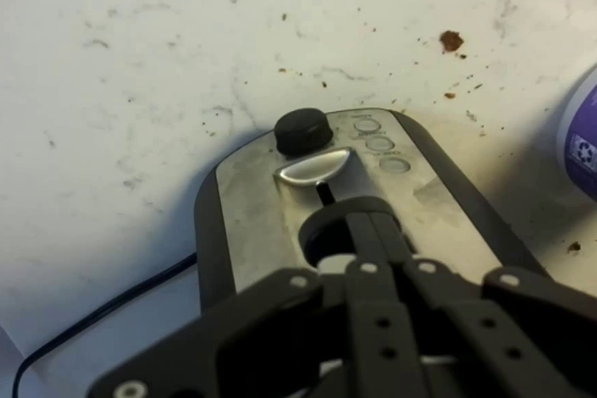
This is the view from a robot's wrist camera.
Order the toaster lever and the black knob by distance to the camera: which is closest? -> The toaster lever is closer.
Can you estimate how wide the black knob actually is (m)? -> Around 0.028 metres, I'd say.
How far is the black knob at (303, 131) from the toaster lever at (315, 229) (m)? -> About 0.062 metres apart.
